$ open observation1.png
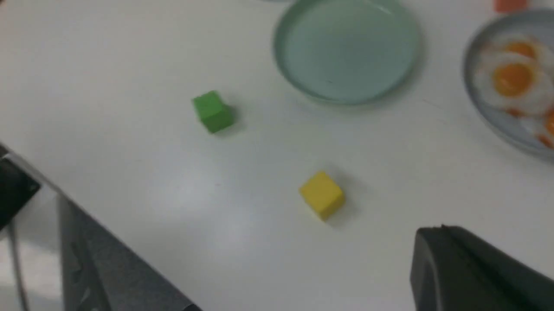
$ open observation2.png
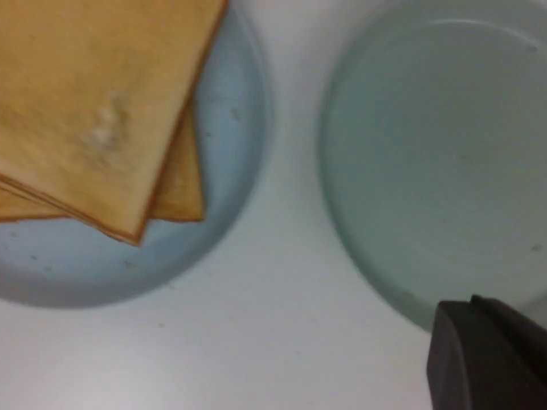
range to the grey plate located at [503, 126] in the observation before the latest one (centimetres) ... 45.0
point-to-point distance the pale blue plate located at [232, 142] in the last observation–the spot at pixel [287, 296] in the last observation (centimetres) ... 9.0
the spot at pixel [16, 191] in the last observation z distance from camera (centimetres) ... 23.2
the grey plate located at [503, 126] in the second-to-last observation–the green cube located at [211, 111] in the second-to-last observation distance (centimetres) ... 34.3
